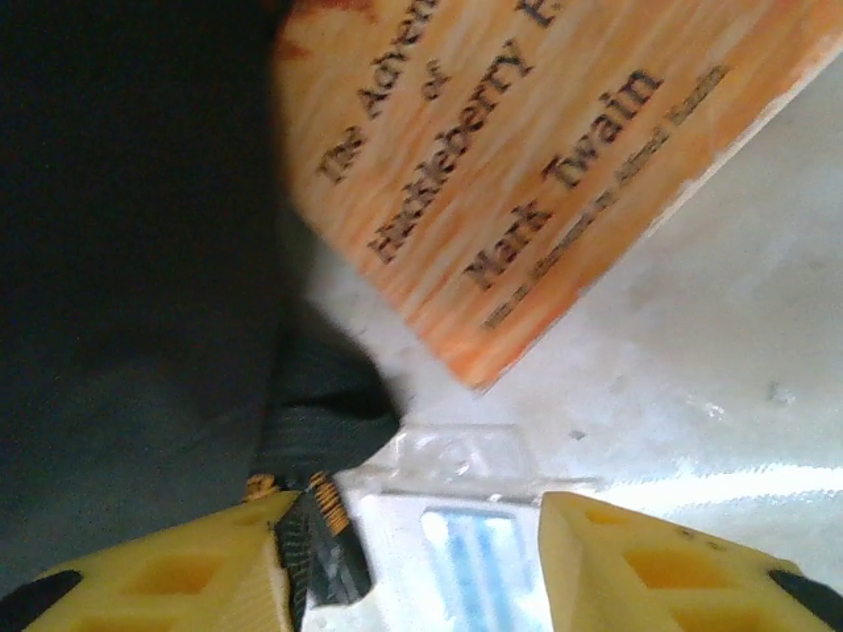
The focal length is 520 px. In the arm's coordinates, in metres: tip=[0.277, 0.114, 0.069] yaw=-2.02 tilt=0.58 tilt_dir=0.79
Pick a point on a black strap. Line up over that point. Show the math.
Black strap: at (323, 408)
Going straight down, the gripper lands at: (539, 398)
Offset right in the picture ≈ -0.066 m
Offset up in the picture ≈ -0.013 m
Picture right, in the arm's axes = (cos(yaw), sin(yaw)) = (cos(-2.02), sin(-2.02)) = (-0.434, -0.901)
Picture up, in the arm's axes = (-sin(yaw), cos(yaw)) = (0.901, -0.434)
Move = offset right × picture right + offset up × picture up = -0.066 × (-0.434, -0.901) + (-0.013) × (0.901, -0.434) = (0.017, 0.065) m
New position = tip + move = (0.277, 0.114) + (0.017, 0.065) = (0.294, 0.179) m
Length of the move = √(0.017² + 0.065²) = 0.067 m
Lined up before moving (within 0.02 m)? 0.067 ≥ 0.02, so no
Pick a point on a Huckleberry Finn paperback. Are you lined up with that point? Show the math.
Huckleberry Finn paperback: at (527, 158)
Going straight down, the gripper lands at: (539, 398)
Offset right in the picture ≈ 0.003 m
Offset up in the picture ≈ 0.063 m
Picture right, in the arm's axes = (cos(yaw), sin(yaw)) = (cos(-2.02), sin(-2.02)) = (-0.434, -0.901)
Picture up, in the arm's axes = (-sin(yaw), cos(yaw)) = (0.901, -0.434)
Move = offset right × picture right + offset up × picture up = 0.003 × (-0.434, -0.901) + 0.063 × (0.901, -0.434) = (0.055, -0.030) m
New position = tip + move = (0.277, 0.114) + (0.055, -0.030) = (0.332, 0.084) m
Length of the move = √(0.055² + (-0.030)²) = 0.063 m
Lined up (within 0.02 m)? 0.063 ≥ 0.02, so no
